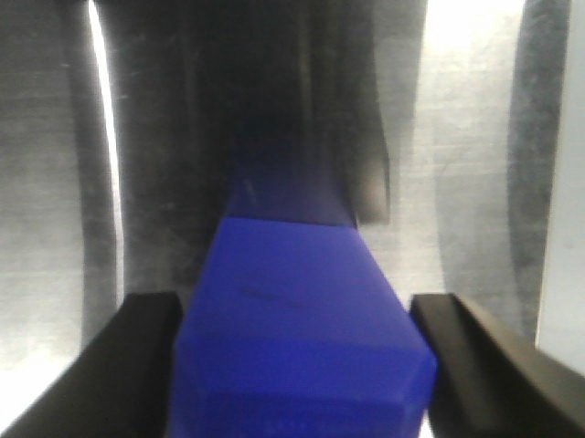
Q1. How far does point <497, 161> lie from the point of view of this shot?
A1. Roughly 14.1 cm.

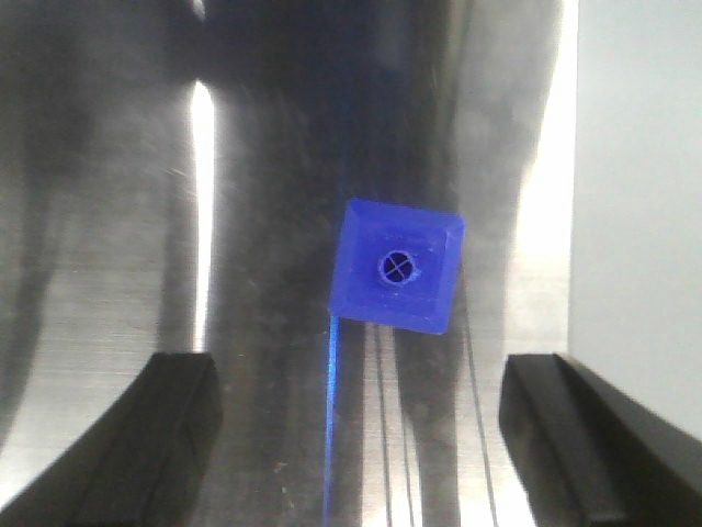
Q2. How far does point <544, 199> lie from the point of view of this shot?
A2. Roughly 27.2 cm.

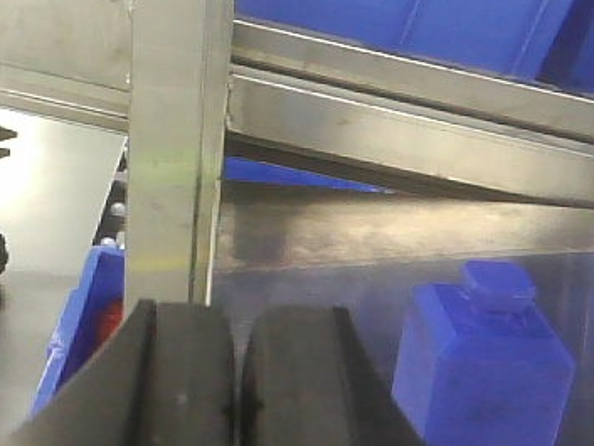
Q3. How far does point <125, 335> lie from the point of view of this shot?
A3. Roughly 10.5 cm.

